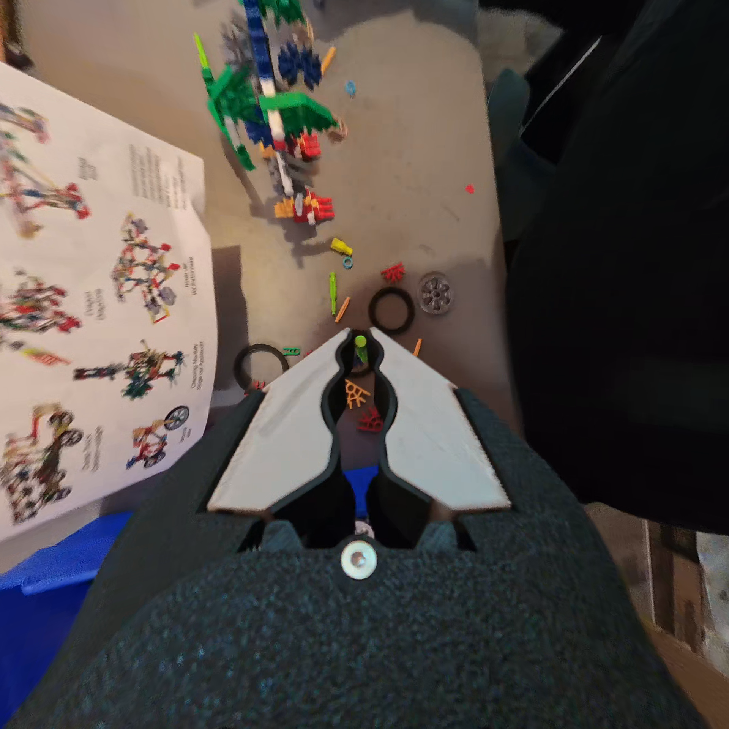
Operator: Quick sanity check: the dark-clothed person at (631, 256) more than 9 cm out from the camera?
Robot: Yes
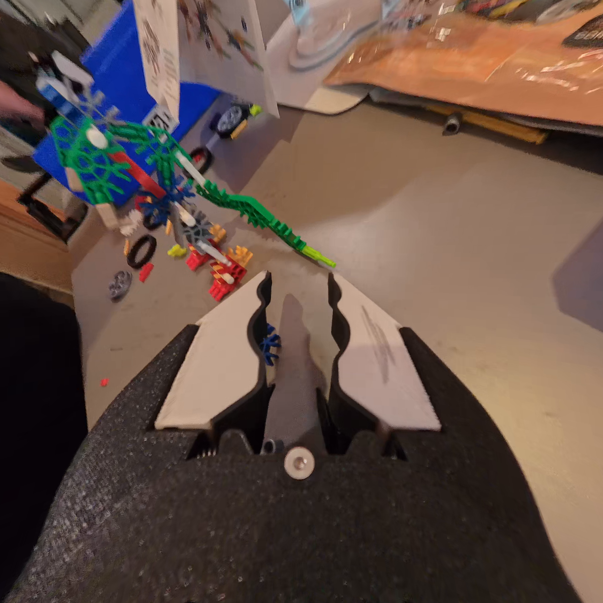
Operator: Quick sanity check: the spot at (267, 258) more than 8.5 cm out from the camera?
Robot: Yes
